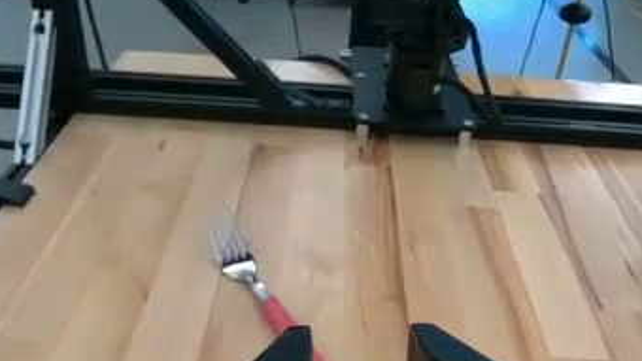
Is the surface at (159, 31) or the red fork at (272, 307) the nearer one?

red fork at (272, 307)

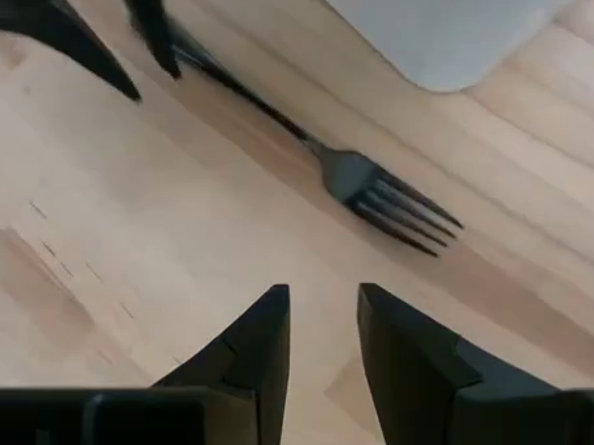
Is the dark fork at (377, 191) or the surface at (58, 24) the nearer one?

surface at (58, 24)

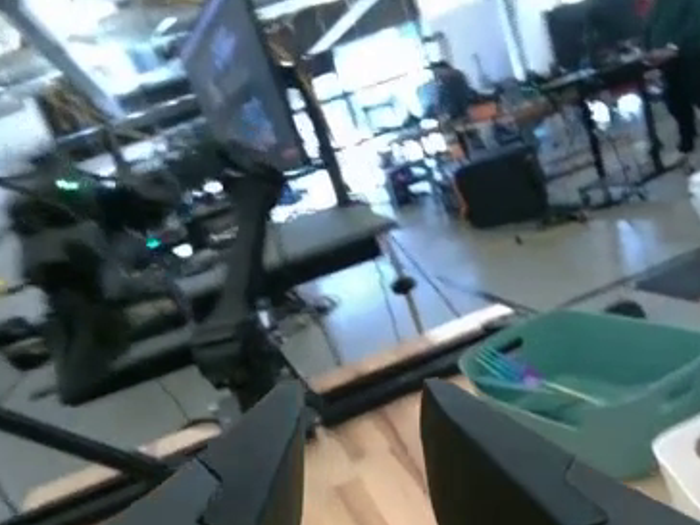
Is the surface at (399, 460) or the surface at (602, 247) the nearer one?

surface at (399, 460)

